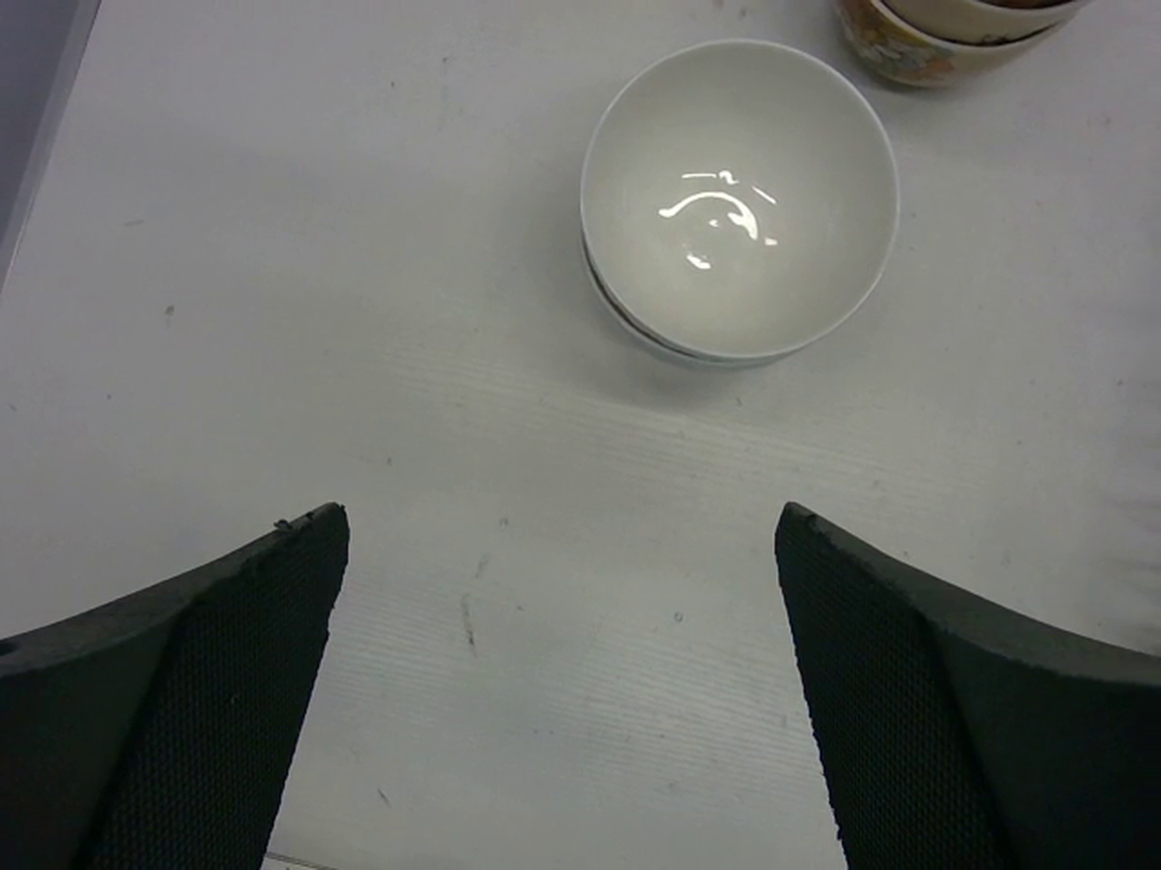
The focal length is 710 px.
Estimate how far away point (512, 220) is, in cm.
34.5
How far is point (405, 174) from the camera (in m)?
0.347
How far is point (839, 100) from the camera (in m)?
0.261
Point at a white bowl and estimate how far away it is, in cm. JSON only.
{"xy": [739, 185], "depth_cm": 31.9}
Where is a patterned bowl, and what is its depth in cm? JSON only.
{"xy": [897, 49], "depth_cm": 31.3}
